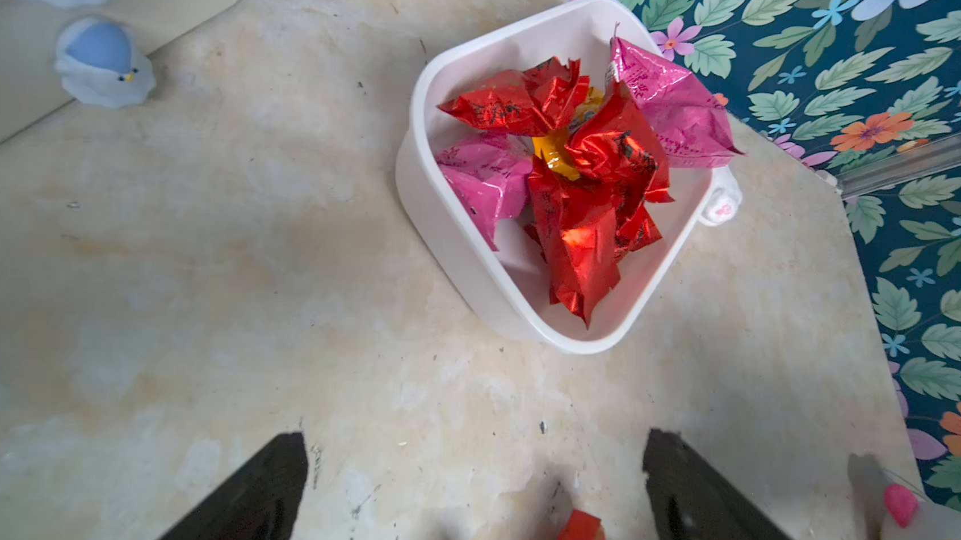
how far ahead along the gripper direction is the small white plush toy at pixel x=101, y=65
3.6 inches.
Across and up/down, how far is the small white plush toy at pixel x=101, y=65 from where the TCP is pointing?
Left: 5.7 inches / up: 3.0 inches.
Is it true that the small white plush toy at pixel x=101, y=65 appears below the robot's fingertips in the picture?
No.
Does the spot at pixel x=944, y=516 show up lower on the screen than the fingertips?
Yes.
